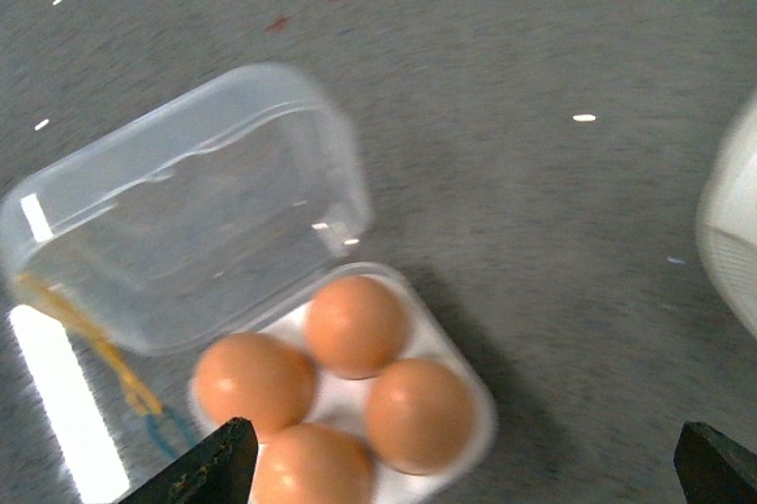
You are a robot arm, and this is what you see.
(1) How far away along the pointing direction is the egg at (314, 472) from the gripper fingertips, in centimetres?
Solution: Around 5.3 centimeters.
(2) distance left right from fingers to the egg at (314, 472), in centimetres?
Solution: Left: 4.3 centimeters.
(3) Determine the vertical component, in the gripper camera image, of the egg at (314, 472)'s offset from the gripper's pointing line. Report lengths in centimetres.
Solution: Down: 6.7 centimeters.
